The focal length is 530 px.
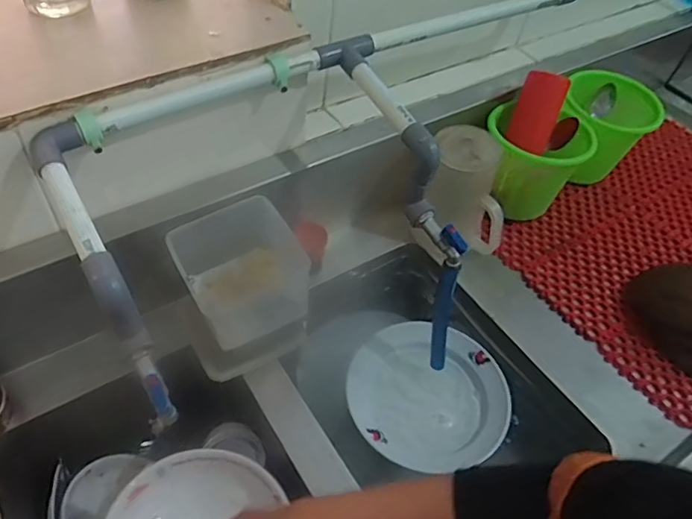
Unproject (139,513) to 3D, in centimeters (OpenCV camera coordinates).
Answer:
(-19.2, 23.7, 48.1)

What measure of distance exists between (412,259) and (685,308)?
0.368 m

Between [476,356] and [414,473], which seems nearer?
[414,473]

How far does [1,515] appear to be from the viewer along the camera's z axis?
54.0 centimetres

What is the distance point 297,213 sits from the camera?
83.4 cm

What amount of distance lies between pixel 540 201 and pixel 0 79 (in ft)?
2.455

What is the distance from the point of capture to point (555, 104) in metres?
0.797

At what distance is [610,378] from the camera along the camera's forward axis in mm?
729

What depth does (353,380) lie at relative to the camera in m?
0.717

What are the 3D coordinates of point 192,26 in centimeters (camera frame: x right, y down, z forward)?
(-17.5, -26.4, 58.9)

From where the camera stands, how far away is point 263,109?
0.623m

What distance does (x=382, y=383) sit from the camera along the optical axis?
728 mm

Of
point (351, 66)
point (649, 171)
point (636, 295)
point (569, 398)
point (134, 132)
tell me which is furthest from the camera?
point (649, 171)

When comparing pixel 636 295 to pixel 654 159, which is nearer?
pixel 636 295

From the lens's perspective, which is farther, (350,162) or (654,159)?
(654,159)

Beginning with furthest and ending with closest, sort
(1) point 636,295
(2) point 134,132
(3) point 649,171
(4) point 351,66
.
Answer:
(3) point 649,171
(1) point 636,295
(4) point 351,66
(2) point 134,132

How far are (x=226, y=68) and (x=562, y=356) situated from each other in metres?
0.561

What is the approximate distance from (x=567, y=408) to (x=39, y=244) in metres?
0.675

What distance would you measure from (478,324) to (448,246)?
0.786 feet

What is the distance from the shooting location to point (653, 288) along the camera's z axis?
2.545 ft

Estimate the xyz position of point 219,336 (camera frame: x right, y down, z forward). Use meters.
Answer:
(-0.157, 0.096, 0.647)

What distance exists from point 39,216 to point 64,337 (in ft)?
0.567

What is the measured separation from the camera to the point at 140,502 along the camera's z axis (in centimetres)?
48.8
